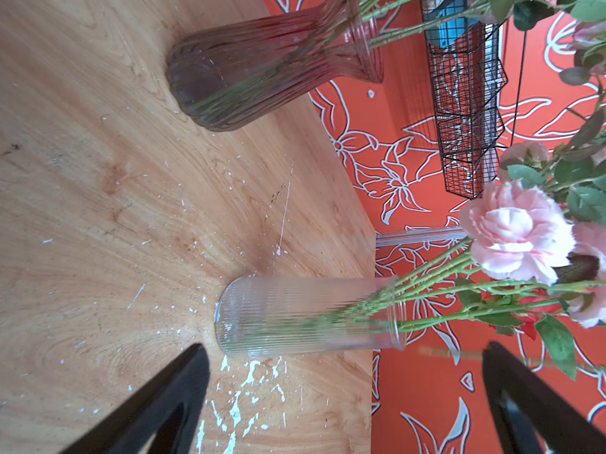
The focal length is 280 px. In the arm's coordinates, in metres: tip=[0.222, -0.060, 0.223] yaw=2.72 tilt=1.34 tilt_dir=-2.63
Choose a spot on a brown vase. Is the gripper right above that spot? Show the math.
Brown vase: at (242, 67)
Going straight down, the gripper lands at: (6, 352)
Offset right in the image ≈ 0.048 m
Offset up in the image ≈ 0.233 m
Image right, in the arm's axes = (cos(yaw), sin(yaw)) = (cos(2.72), sin(2.72)) = (-0.912, 0.409)
Image up, in the arm's axes = (-sin(yaw), cos(yaw)) = (-0.409, -0.912)
Move = offset right × image right + offset up × image up = 0.048 × (-0.912, 0.409) + 0.233 × (-0.409, -0.912) = (-0.139, -0.193) m
Goal = tip + move = (0.222, -0.060) + (-0.139, -0.193) = (0.083, -0.253) m
Length of the move = √((-0.139)² + (-0.193)²) = 0.238 m
Lined up (within 0.02 m)? 0.238 ≥ 0.02, so no
